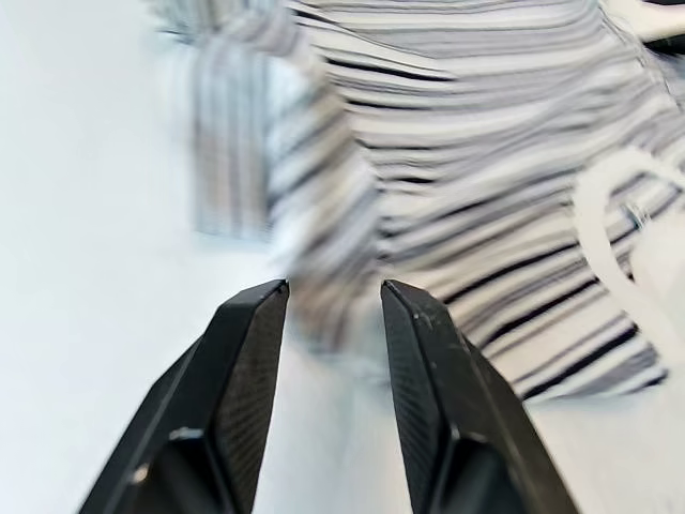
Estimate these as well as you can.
If I'm looking through this camera, how far away is the spot at pixel x=519, y=72? A rough figure will do. Answer: 19 cm
Need the farther of the spot at pixel x=253, y=317 and the spot at pixel x=411, y=248 from the camera. Answer: The spot at pixel x=411, y=248
Need to know how much deeper the spot at pixel x=486, y=33 is than the spot at pixel x=161, y=27. A rough figure will do. Answer: 6 cm
How far is the spot at pixel x=203, y=162 from me, looking through this camera? A rough figure will do. Answer: 12 cm
Let me check the distance from the spot at pixel x=486, y=33 to the spot at pixel x=411, y=248. A rough figure will do. Answer: 17 cm
